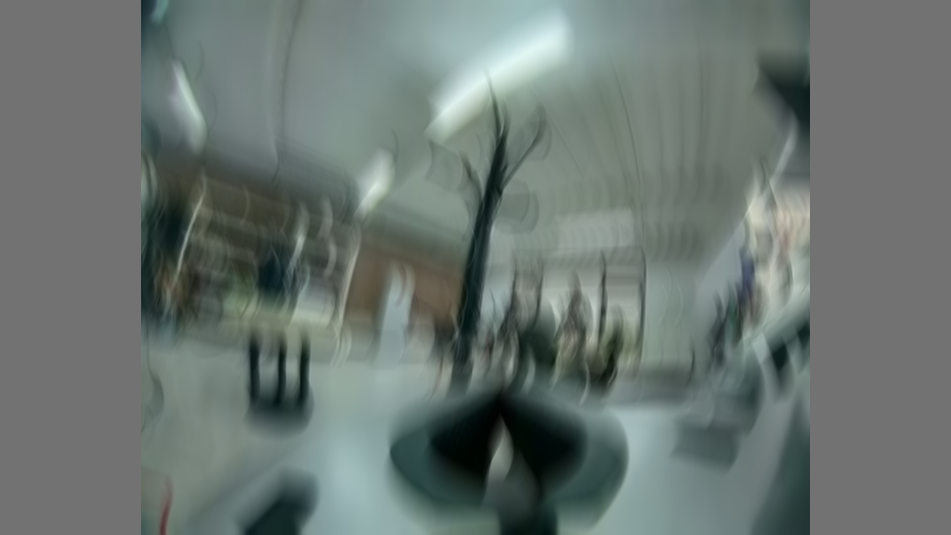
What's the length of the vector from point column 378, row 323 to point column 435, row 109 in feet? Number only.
12.1
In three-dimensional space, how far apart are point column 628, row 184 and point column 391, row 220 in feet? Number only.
14.6
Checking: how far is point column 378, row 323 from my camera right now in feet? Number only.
12.1
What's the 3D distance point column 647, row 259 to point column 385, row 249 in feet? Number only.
18.5
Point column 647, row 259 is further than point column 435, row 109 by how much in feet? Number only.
6.1
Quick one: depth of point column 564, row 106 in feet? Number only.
4.5
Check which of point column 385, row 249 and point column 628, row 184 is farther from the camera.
point column 385, row 249
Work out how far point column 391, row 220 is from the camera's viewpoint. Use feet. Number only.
14.1
